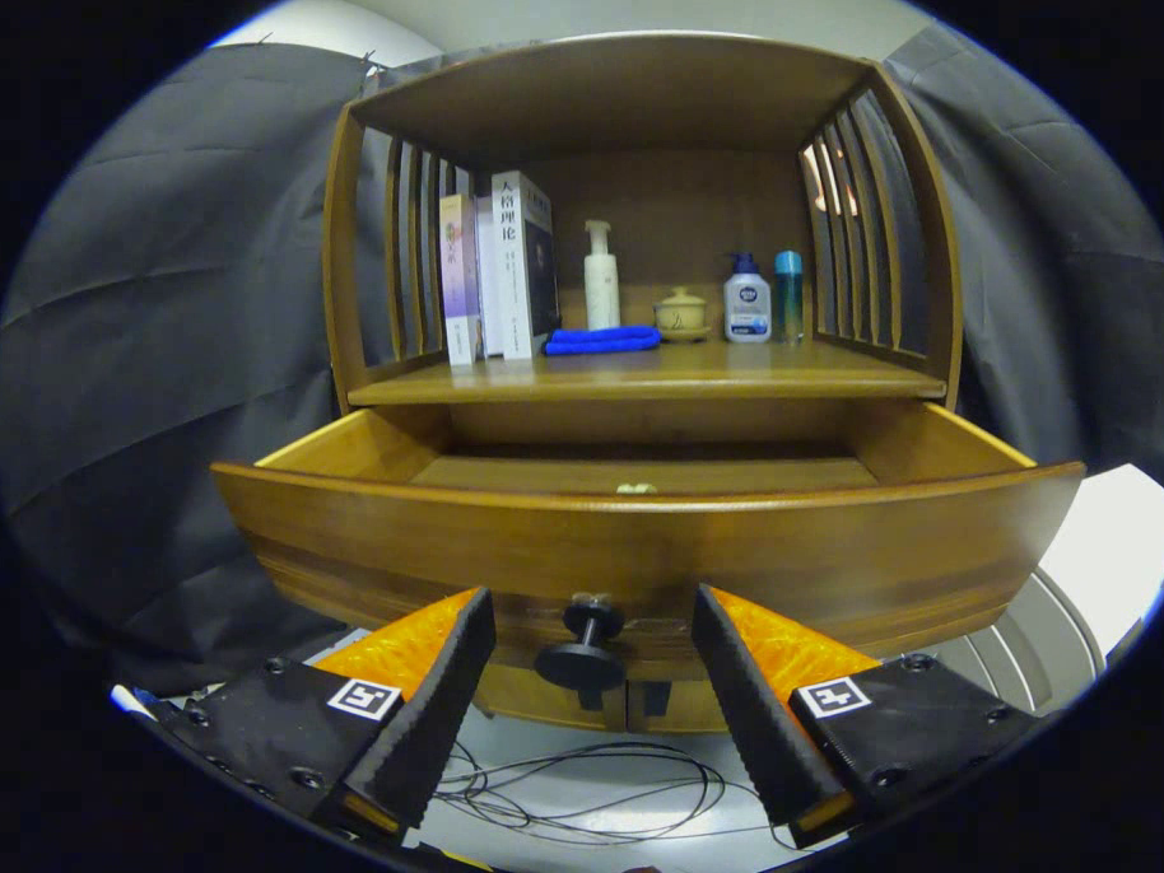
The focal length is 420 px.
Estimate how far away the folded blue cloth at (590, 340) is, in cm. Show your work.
Actual size ~ 13.4 cm
Edge pixels: (545, 343), (662, 336)
Size in the image = sqrt((662 - 545)**2 + (343 - 336)**2) = 117 px
Distance from the camera = focal length * actual size / size in the image = 420 * 13.4 / 117 = 48.1 cm
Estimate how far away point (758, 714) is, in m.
0.067
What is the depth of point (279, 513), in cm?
18.4
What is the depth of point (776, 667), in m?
0.083
